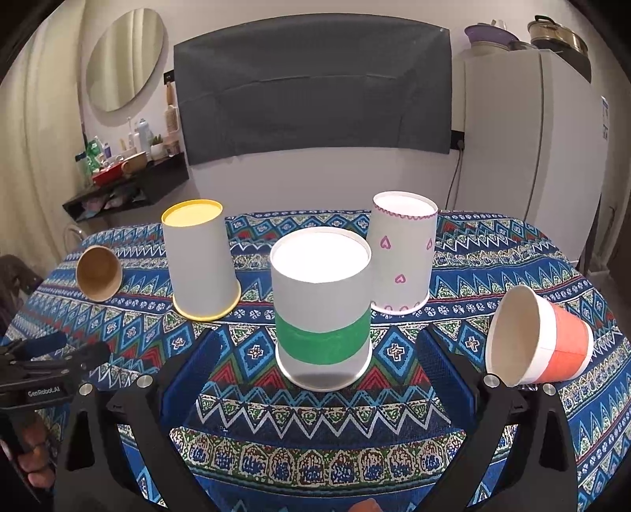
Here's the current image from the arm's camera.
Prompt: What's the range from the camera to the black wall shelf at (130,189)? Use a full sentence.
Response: The black wall shelf at (130,189) appears at a camera distance of 762 mm.

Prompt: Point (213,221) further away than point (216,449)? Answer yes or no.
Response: Yes.

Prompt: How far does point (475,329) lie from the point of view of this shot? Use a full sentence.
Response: From the viewpoint of this photo, point (475,329) is 178 mm away.

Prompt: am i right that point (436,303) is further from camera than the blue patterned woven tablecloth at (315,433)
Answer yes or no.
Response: Yes.

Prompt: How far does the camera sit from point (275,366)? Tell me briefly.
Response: The camera is separated from point (275,366) by 167 mm.

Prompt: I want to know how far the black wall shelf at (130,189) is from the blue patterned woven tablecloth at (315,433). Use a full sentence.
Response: The actual distance between the black wall shelf at (130,189) and the blue patterned woven tablecloth at (315,433) is close to 1084 mm.

